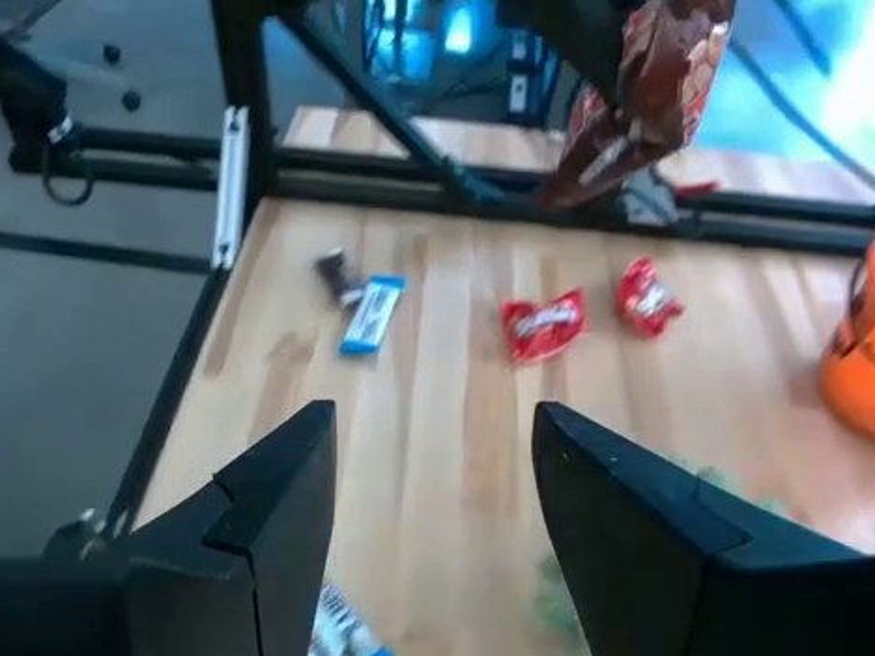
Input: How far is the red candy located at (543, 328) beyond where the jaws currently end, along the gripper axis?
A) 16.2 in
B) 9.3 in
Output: A
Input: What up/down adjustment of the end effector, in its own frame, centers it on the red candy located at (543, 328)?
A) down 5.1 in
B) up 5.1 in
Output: A
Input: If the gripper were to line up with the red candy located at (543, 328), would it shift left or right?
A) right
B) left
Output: A
